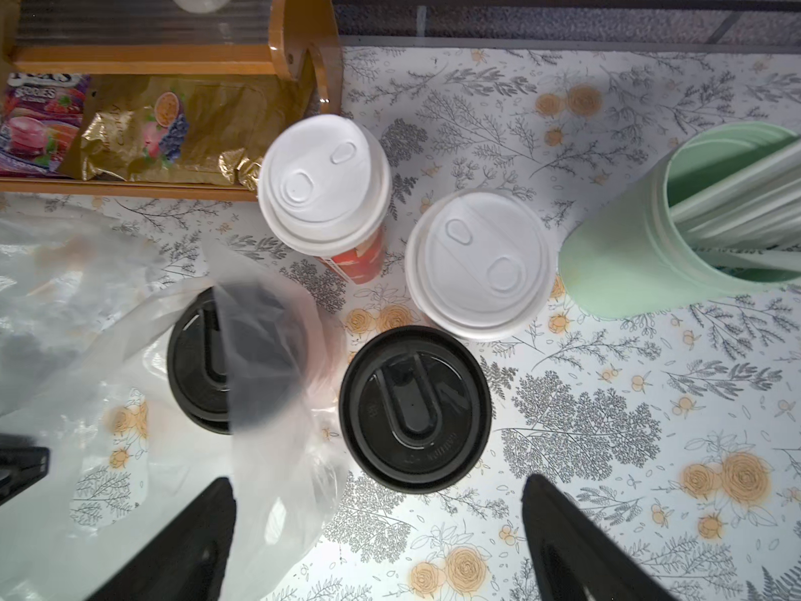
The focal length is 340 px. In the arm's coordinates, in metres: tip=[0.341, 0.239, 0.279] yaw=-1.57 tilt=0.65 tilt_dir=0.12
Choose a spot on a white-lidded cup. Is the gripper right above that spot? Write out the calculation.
White-lidded cup: pixel (481, 249)
Going straight down, the gripper lands at: (391, 435)
Error right in the image ≈ 0.053 m
Error up in the image ≈ 0.099 m
Image right, in the arm's axes = (cos(yaw), sin(yaw)) = (cos(-1.57), sin(-1.57)) = (0.001, -1.000)
Image up, in the arm's axes = (-sin(yaw), cos(yaw)) = (1.000, 0.001)
Move = error right · image right + error up · image up = 0.053 · (0.001, -1.000) + 0.099 · (1.000, 0.001) = (0.099, -0.053) m
New position = tip + move = (0.341, 0.239) + (0.099, -0.053) = (0.440, 0.186) m
Distance to move = √(0.099² + (-0.053)²) = 0.112 m
Lined up (within 0.02 m)? 0.112 ≥ 0.02, so no
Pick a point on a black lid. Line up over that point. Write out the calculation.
Black lid: pixel (415, 393)
Going straight down, the gripper lands at: (391, 435)
Error right in the image ≈ 0.013 m
Error up in the image ≈ 0.021 m
Image right, in the arm's axes = (cos(yaw), sin(yaw)) = (cos(-1.57), sin(-1.57)) = (0.001, -1.000)
Image up, in the arm's axes = (-sin(yaw), cos(yaw)) = (1.000, 0.001)
Move = error right · image right + error up · image up = 0.013 · (0.001, -1.000) + 0.021 · (1.000, 0.001) = (0.021, -0.013) m
New position = tip + move = (0.341, 0.239) + (0.021, -0.013) = (0.362, 0.226) m
Distance to move = √(0.021² + (-0.013)²) = 0.025 m
Lined up before the move (within 0.02 m)? 0.025 ≥ 0.02, so no
